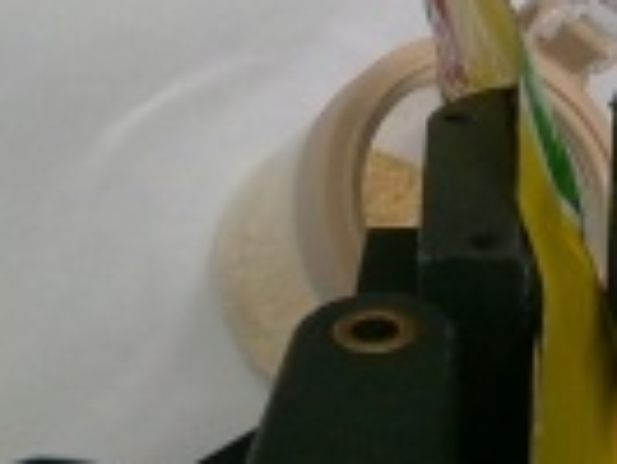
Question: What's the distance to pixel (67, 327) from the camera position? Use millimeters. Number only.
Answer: 281

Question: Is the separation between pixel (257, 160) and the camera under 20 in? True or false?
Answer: true

